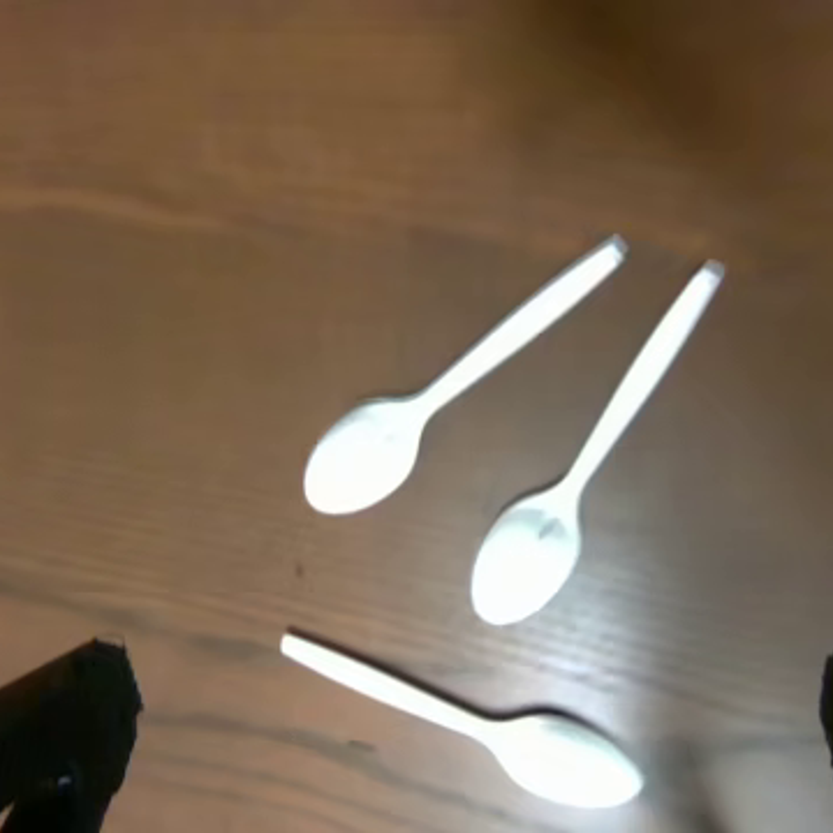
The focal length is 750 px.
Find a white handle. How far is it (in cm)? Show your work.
Location: (575, 281)
Edges: (424, 406), (623, 244)
Apparent span = sqrt((623 - 424)**2 + (406 - 244)**2) = 257 px
True span ~ 10.4 cm
Distance from the camera = focal length * true span / apparent span = 750 * 10.4 / 257 = 30.4 cm
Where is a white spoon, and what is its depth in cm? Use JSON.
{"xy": [535, 540], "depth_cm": 31.4}
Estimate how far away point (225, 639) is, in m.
0.354
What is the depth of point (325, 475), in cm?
33.1
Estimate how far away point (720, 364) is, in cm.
29.2
